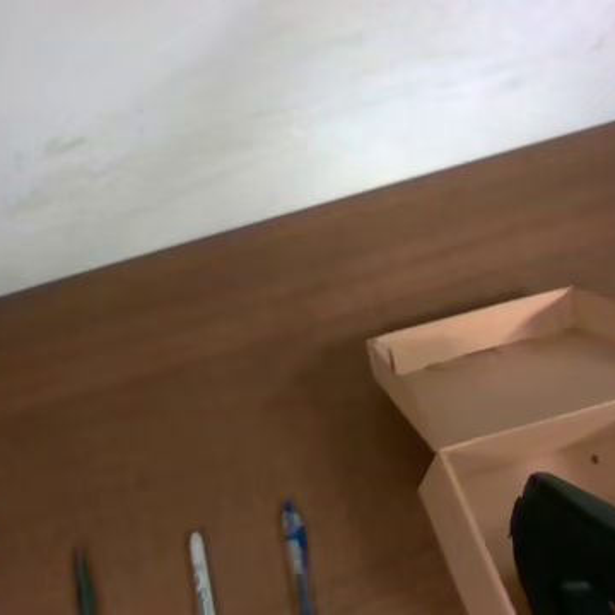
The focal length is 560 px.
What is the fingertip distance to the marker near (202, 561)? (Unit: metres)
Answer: 0.401 metres.
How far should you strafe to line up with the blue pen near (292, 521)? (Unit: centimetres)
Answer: 3.2 centimetres right, more or less.
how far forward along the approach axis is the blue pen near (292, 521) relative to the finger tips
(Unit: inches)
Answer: About 10.5 inches.
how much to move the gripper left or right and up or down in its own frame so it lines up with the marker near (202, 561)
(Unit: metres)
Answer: It's 0.043 metres left and 0.314 metres down in the gripper's frame.
